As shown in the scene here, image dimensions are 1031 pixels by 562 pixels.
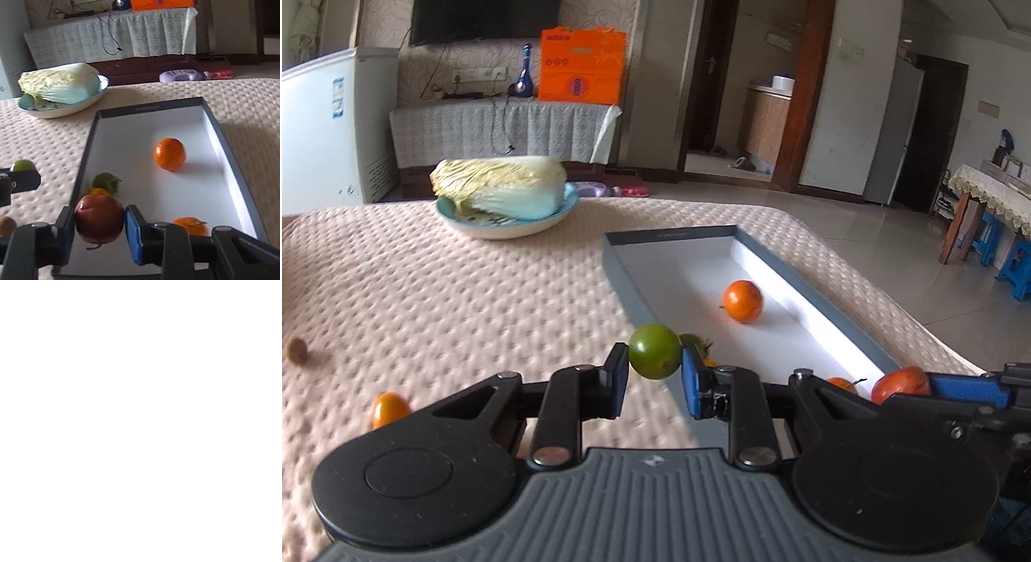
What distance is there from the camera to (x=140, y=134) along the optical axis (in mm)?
443

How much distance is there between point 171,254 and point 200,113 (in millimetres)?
392

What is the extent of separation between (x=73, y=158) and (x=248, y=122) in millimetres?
284

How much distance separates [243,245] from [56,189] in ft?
1.023

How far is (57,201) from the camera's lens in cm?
33.7

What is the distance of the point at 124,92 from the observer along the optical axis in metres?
0.617

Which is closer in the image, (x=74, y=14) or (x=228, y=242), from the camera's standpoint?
(x=228, y=242)

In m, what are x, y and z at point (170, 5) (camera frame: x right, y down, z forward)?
(0.220, -0.851, 1.658)

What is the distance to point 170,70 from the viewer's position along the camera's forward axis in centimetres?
188.3

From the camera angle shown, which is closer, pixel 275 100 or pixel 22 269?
pixel 22 269

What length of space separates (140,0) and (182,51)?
0.432 m

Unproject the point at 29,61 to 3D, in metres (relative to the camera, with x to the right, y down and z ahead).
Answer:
(-0.884, -0.645, 2.111)

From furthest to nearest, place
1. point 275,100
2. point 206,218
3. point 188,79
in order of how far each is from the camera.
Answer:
point 188,79 → point 275,100 → point 206,218

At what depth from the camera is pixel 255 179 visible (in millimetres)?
324

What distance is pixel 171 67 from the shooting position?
187.3cm

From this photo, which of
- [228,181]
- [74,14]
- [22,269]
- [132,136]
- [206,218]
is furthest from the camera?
[74,14]

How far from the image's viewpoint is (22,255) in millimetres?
68

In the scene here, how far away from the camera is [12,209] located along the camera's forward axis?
0.329 meters

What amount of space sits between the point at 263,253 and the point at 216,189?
9.87 inches

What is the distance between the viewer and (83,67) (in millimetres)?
555

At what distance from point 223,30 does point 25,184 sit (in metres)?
2.167

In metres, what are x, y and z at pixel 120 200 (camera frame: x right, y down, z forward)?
(-0.021, 0.069, 0.322)
